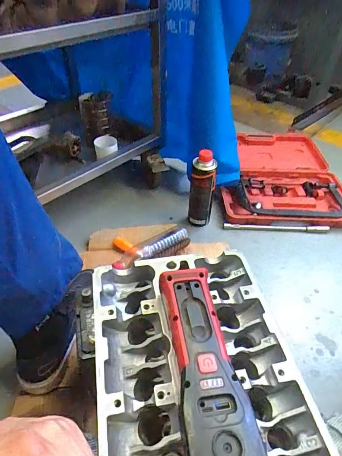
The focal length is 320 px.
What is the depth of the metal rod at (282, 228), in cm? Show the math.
Opposite edges: (223, 226), (329, 229)
True span ≈ 30.9 cm
Span in the image = sqrt((329 - 223)^2 + (229 - 226)^2) = 106 px
Distance from the camera = focal length * true span / span in the image = 320 * 30.9 / 106 = 93.3 cm
